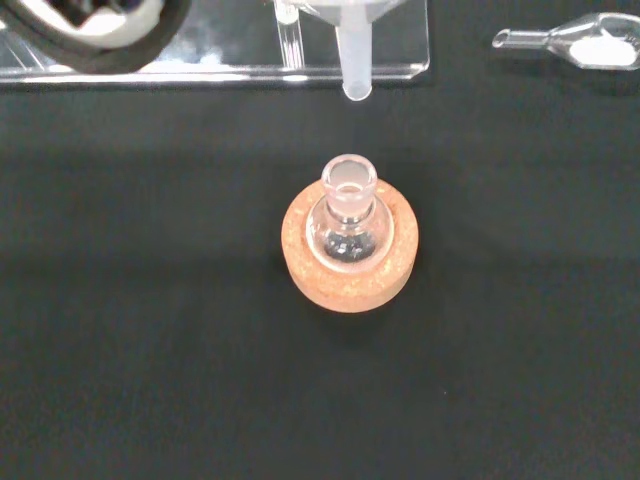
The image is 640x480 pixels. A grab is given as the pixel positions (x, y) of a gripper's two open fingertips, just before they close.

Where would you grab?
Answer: [[302, 182], [400, 188]]

